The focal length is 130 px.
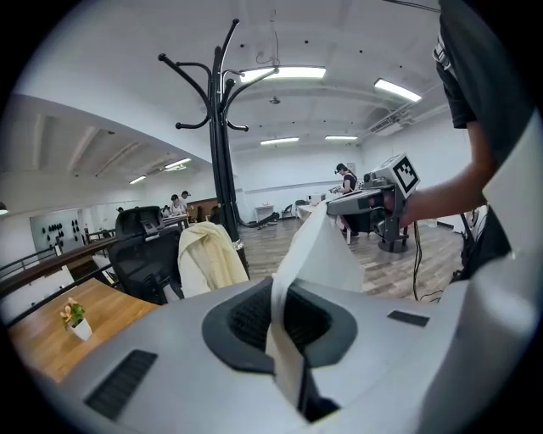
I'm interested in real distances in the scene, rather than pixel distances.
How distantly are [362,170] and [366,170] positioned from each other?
269mm

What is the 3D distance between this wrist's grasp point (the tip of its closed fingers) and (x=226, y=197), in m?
0.28

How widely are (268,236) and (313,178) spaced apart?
9.886 ft

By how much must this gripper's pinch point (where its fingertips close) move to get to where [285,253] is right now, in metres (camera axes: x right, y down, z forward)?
(0.260, 0.664, 2.316)

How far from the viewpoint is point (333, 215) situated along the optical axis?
22.2 cm

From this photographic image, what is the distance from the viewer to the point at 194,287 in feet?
0.68

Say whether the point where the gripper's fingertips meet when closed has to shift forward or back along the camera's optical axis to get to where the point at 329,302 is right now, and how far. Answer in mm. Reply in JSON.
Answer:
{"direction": "back", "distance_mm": 47}

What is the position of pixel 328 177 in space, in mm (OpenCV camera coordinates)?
(2302, -1568, 4794)

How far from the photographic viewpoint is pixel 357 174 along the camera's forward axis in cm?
472.2

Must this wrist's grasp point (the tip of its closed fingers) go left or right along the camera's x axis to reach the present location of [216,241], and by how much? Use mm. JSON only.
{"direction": "left", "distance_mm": 124}

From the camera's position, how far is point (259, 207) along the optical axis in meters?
5.02

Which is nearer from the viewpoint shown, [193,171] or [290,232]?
[290,232]

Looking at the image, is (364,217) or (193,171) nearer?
(364,217)

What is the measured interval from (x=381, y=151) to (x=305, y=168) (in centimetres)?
288.9

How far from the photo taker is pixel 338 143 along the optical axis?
454.2 cm

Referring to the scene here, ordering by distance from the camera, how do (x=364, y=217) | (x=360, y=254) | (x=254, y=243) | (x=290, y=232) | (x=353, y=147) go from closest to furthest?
(x=364, y=217) < (x=360, y=254) < (x=254, y=243) < (x=290, y=232) < (x=353, y=147)

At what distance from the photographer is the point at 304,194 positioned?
4.94 meters

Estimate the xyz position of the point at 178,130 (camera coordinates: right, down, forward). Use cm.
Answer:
(-162.2, -149.3, 168.7)

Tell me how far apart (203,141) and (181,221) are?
6.416 feet

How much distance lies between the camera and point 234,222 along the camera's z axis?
0.35 metres

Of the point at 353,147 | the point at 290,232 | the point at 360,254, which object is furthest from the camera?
the point at 353,147

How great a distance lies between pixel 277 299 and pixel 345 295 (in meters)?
0.05

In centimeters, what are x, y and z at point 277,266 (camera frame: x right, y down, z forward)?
(8.5, 81.3, 197.6)

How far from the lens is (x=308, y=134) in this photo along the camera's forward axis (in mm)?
4160

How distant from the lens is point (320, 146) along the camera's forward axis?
4598 millimetres

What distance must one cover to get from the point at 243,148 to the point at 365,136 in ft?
15.20

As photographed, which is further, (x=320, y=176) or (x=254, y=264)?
(x=320, y=176)
